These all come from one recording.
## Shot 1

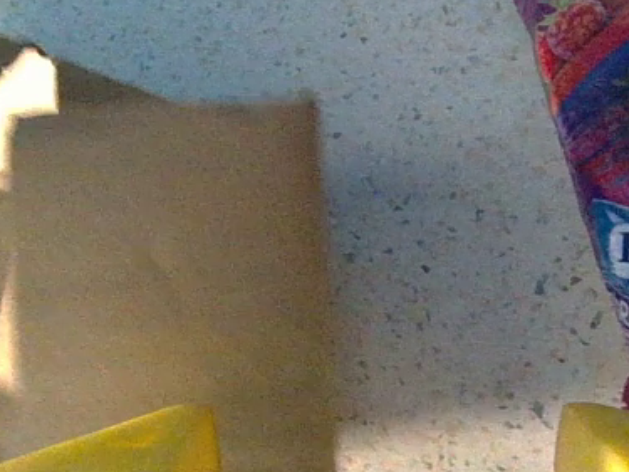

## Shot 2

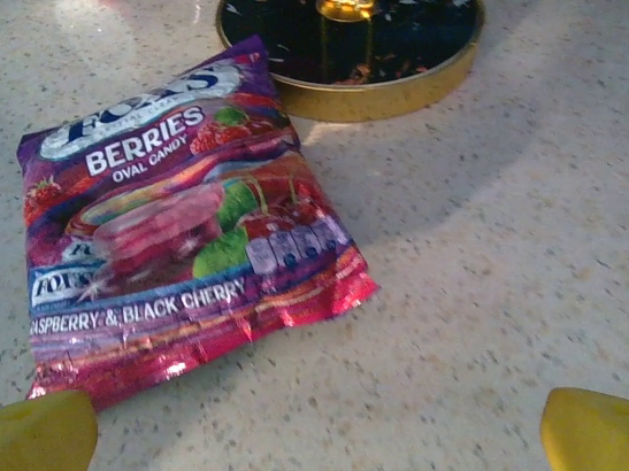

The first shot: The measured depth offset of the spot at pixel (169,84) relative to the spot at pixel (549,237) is 0.10 m.
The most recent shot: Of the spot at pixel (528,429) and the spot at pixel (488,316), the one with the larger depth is the spot at pixel (488,316).
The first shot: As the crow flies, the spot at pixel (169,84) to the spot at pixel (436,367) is 0.16 m.
